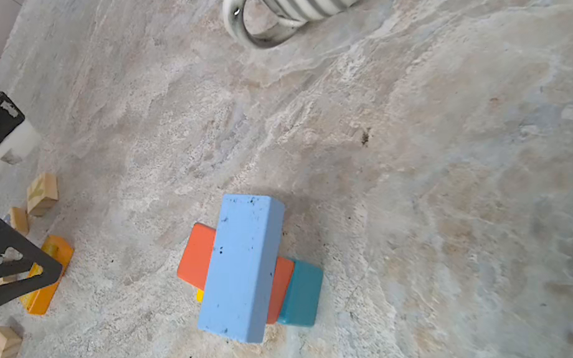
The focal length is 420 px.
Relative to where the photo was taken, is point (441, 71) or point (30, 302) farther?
point (30, 302)

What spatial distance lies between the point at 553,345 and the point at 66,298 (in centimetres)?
33.3

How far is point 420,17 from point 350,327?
0.169 meters

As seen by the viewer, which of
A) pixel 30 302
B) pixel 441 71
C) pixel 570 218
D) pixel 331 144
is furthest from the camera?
pixel 30 302

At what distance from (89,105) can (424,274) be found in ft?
1.168

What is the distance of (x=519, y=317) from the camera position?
0.188 metres

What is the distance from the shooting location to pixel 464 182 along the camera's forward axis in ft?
0.701

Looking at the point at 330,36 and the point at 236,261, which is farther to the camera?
the point at 330,36

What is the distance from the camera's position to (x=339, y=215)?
0.241 m

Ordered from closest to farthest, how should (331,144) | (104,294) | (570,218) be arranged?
(570,218), (331,144), (104,294)

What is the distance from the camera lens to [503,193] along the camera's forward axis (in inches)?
8.04

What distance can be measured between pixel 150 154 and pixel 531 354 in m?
0.278

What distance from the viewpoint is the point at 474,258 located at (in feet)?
0.664

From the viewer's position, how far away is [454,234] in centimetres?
20.9

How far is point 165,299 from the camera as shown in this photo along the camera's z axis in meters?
0.288

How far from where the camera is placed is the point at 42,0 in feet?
1.856

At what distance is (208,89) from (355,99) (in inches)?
5.05

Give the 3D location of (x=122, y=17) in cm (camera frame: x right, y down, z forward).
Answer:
(-18.0, -16.4, 43.2)

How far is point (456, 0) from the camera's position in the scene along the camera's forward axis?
0.796 feet

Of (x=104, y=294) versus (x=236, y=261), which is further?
(x=104, y=294)

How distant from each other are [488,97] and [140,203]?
0.251 m

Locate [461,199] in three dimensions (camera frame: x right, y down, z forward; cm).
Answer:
(8.3, 0.9, 21.2)

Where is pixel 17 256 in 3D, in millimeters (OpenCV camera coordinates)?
(-240, 64, 356)
